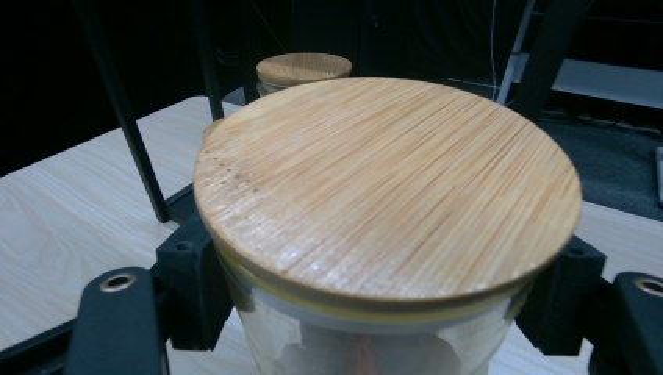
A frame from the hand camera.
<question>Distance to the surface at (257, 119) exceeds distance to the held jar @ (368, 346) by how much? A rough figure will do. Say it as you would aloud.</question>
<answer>One inch.</answer>
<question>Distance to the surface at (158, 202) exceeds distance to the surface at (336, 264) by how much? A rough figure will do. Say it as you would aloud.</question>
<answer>Twelve inches.</answer>
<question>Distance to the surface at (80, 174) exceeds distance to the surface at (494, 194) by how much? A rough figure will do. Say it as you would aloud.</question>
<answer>Fifteen inches.</answer>
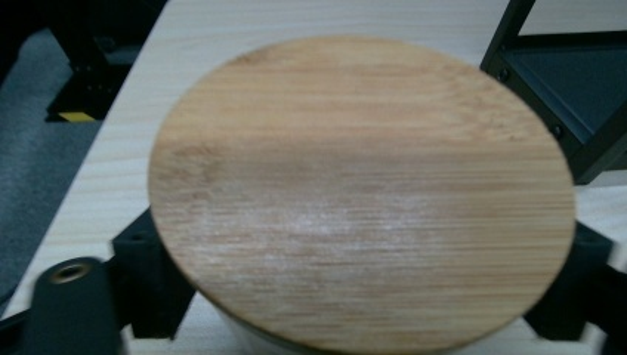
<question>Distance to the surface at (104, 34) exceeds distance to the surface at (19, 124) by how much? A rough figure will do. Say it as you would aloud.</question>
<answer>Twelve inches.</answer>
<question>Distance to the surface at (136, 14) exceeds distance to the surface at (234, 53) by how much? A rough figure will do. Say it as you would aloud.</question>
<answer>Forty-four inches.</answer>
